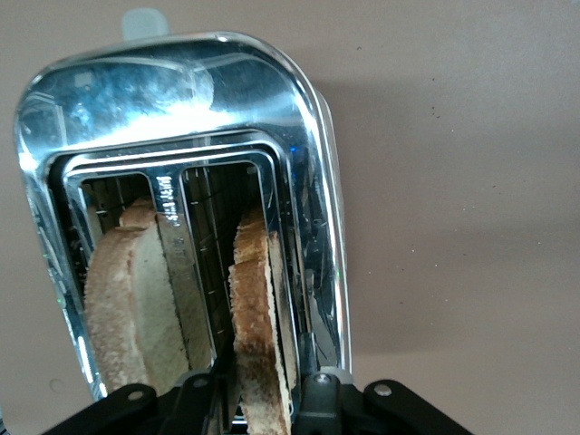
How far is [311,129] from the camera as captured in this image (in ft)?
0.486

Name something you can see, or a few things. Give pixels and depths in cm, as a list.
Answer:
- paler slice [126,299]: 13.5 cm
- browner slice [257,299]: 13.5 cm
- toaster [308,136]: 14.9 cm

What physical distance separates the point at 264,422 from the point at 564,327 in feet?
1.152

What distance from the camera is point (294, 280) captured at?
0.164 m

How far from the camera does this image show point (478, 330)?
359 millimetres

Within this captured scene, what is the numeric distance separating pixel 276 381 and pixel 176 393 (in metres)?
0.038

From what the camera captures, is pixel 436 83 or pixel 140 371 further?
pixel 436 83

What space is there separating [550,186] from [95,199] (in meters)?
0.358

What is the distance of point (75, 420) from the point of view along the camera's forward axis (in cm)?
9.7

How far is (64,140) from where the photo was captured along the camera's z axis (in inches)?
6.18

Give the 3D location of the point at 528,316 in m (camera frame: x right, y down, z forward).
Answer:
(0.236, 0.096, 0.349)

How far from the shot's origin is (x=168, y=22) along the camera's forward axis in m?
0.312

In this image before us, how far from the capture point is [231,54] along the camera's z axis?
141mm

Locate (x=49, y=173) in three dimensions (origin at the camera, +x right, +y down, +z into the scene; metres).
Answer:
(-0.115, -0.023, 0.164)

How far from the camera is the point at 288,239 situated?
160 millimetres

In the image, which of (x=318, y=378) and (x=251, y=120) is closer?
(x=318, y=378)

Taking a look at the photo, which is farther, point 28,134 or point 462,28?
point 462,28

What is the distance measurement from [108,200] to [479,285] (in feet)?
1.096
